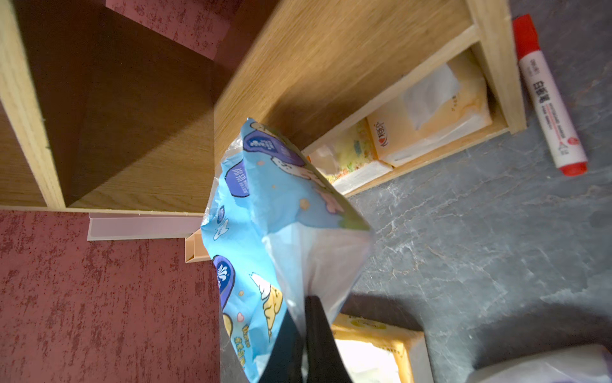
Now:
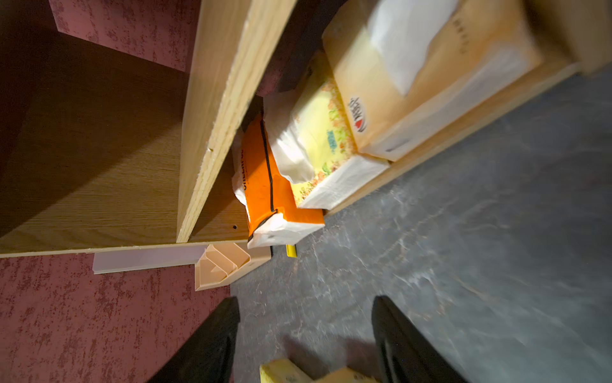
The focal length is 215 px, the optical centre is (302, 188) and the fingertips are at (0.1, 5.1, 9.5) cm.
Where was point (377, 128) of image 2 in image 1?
[396, 146]
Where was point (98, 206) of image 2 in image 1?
[154, 176]
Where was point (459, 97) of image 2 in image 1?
[449, 135]
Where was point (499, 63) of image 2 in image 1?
[473, 121]
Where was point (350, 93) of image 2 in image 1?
[377, 118]
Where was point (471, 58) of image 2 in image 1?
[457, 114]
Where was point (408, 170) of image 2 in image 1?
[403, 174]
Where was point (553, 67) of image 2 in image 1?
[497, 127]
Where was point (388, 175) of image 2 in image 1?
[389, 176]
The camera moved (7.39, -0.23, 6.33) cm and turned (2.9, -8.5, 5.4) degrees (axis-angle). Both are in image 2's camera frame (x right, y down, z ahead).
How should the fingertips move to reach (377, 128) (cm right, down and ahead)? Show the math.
In image 1: (396, 146)
Lens distortion: small
Without the rotation = (396, 146) rotated by (-2.9, 8.5, -5.4) degrees = (431, 144)
Disparity in x = 431 - 377 = 54 px
Pixels from centre = 431 - 302 = 129 px
Depth = (focal length * move right - pixels from centre * move ahead) / disparity = (215 * 7.39 - 129 * 6.33) / 54 = (1588.85 - 816.57) / 54 = 772.28 / 54 = 14.3 cm
Right of the camera: about 5.1 cm
Down from the camera: about -3.7 cm
From the fingertips = (right, down, depth) - fingertips = (5.1, -3.7, 14.3) - (0.1, 5.1, 9.5) = (5.0, -8.8, 4.8) cm
Is that point where the fingertips would close? no
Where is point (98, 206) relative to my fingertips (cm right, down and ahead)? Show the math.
In image 1: (154, 176)
Lens distortion: small
Without the rotation = (154, 176) rotated by (-2.9, 8.5, -5.4) degrees = (197, 199)
Disparity in x = 197 - 98 = 99 px
Pixels from centre = 197 - 302 = -105 px
Depth = (focal length * move right - pixels from centre * move ahead) / disparity = (215 * 7.39 - (-105) * 6.33) / 99 = (1588.85 - (-664.65)) / 99 = 2253.5 / 99 = 22.8 cm
Right of the camera = (x - centre x) * depth / focal length = (98 - 302) * 22.8 / 215 = -21.6 cm
Down from the camera = (y - centre y) * depth / focal length = (206 - 188) * 22.8 / 215 = 1.9 cm
From the fingertips = (right, down, depth) - fingertips = (-21.6, 1.9, 22.8) - (0.1, 5.1, 9.5) = (-21.7, -3.2, 13.3) cm
Is that point where the fingertips would close? no
